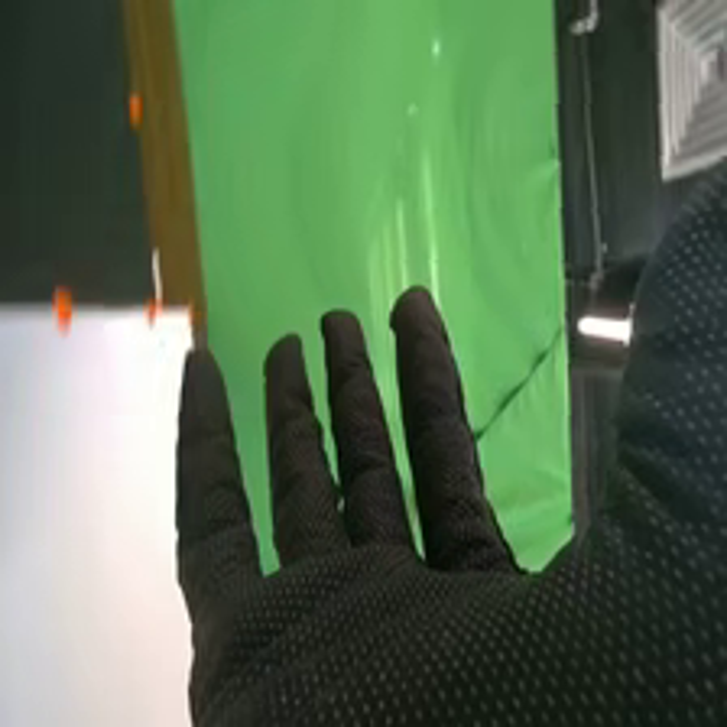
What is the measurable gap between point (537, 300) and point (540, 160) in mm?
301

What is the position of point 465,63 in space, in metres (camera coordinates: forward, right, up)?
(1.312, 0.354, 0.603)

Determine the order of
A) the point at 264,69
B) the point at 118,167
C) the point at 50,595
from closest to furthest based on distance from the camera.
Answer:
the point at 50,595
the point at 118,167
the point at 264,69

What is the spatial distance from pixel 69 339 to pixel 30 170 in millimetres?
62

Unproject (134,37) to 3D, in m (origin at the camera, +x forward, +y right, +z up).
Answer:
(0.371, -0.237, 0.186)

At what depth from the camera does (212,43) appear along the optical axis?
1.145 metres

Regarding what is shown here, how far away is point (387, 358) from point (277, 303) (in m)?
0.389

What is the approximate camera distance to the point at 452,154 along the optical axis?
1.325m

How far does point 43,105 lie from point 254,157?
996mm

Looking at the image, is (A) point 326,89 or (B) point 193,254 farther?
(A) point 326,89

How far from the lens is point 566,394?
1.498 m

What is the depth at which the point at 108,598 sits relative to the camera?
0.257 m

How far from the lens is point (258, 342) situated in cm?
122.9

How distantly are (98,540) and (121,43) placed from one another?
261mm

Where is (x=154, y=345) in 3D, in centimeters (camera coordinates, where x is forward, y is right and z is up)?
(35.2, -20.5, 0.8)

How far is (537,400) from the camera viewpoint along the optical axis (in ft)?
4.848

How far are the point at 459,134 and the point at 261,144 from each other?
694 millimetres

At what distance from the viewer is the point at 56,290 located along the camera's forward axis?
0.238 metres

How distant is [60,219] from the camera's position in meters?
0.247

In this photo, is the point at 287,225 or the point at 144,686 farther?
the point at 287,225

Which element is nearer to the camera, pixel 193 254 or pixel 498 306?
pixel 193 254

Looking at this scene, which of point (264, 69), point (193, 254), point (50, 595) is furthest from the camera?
point (264, 69)

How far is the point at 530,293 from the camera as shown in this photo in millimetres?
1432
